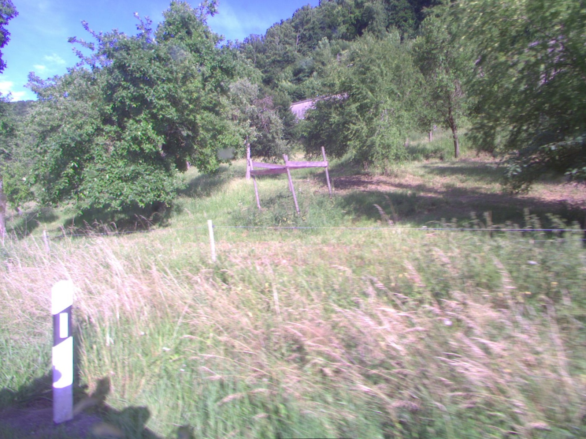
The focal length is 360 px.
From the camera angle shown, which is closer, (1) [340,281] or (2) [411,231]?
(1) [340,281]

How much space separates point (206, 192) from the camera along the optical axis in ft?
57.5

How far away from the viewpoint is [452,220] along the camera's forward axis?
9.26 meters

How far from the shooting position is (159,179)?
1221cm

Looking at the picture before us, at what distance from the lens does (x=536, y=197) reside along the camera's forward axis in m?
10.8

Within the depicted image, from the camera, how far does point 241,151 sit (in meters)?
17.7

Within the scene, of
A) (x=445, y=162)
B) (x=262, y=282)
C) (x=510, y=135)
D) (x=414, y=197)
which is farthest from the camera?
(x=445, y=162)

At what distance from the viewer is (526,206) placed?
9.88 meters

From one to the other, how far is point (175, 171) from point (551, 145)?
1184 cm

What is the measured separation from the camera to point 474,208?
1031 cm

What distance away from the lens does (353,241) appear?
7662 mm

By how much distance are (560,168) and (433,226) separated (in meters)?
2.78

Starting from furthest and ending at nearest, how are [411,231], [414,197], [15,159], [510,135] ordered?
[15,159] → [414,197] → [411,231] → [510,135]

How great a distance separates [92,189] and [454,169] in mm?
15427

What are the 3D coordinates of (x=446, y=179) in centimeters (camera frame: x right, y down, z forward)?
(654, -162, 1501)

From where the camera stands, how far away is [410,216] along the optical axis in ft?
33.1

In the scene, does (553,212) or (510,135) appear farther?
(553,212)

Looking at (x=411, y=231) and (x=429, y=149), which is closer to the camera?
(x=411, y=231)

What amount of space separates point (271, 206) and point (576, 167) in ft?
25.2

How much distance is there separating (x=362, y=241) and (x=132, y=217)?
38.7 ft

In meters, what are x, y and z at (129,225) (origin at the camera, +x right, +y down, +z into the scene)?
(-6.62, 0.23, 14.99)

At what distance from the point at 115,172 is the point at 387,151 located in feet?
31.1

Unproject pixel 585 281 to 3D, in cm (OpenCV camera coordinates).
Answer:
(273, 56, 319)
